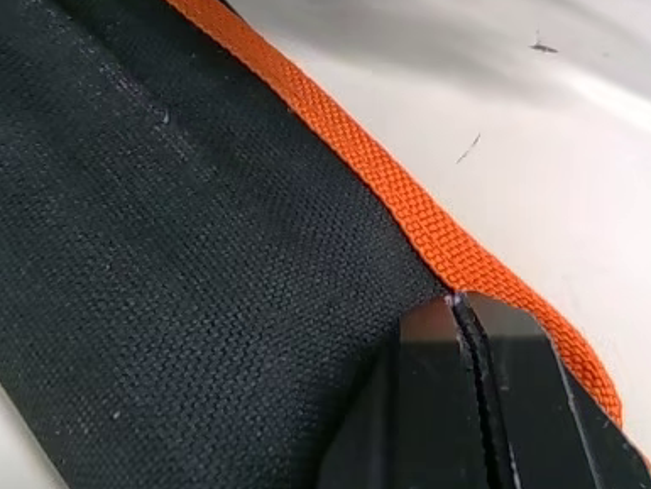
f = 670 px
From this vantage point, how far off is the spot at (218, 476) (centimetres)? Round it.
It's about 8 cm away.
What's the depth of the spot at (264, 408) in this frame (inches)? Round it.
It's 3 in away.
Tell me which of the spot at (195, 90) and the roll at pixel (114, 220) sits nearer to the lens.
The roll at pixel (114, 220), by the look of it.
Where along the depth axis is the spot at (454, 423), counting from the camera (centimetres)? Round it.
Depth: 7 cm.
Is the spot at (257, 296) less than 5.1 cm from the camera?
Nope.
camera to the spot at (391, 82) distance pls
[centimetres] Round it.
That's 15 cm.
